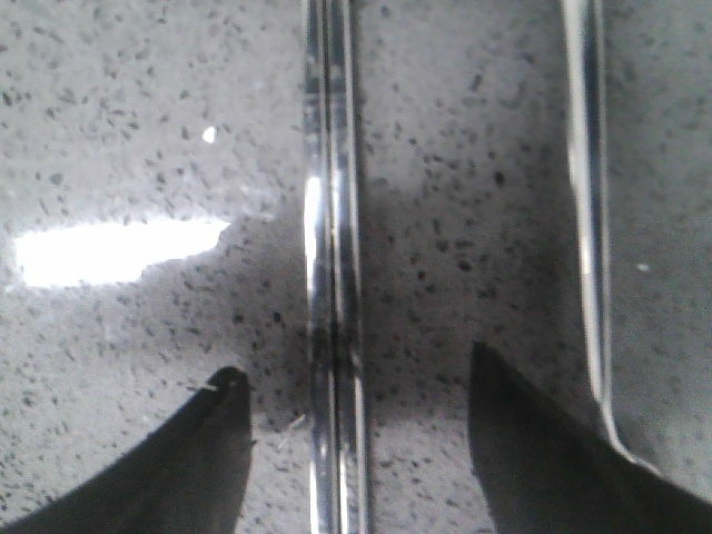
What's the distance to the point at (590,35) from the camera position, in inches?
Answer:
4.4 inches
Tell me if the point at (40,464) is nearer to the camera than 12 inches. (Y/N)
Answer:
Y
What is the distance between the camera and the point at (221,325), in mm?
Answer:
126 millimeters
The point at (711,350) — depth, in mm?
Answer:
131 millimeters
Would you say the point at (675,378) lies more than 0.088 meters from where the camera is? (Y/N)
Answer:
Y
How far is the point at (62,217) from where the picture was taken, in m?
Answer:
0.119 meters
